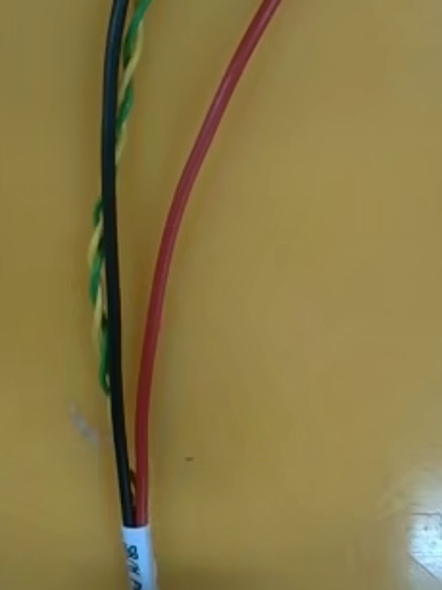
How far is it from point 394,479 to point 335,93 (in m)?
0.06

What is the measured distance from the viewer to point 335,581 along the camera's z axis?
0.431 feet

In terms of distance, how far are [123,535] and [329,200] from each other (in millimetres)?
62

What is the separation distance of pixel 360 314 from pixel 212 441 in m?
0.03

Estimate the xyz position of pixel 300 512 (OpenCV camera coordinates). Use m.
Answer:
(0.013, 0.036, 0.126)

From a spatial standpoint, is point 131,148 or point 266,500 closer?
point 131,148

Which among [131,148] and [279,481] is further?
[279,481]

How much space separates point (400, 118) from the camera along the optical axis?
0.10 m

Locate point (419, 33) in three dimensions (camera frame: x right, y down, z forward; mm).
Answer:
(26, -34, 102)

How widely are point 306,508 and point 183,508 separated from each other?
2.0 cm

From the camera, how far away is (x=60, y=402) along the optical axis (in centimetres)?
11.6

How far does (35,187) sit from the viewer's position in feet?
0.34

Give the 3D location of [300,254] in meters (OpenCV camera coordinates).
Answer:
(0.011, -0.006, 0.111)

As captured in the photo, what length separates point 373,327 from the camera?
116mm

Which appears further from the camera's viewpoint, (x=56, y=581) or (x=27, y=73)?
(x=56, y=581)

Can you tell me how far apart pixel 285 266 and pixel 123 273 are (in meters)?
0.02

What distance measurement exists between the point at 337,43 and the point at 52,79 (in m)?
0.04

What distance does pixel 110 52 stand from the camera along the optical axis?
0.10m

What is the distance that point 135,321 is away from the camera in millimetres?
112

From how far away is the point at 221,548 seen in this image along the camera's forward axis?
0.418 feet

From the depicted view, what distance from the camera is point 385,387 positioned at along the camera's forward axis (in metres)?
0.12
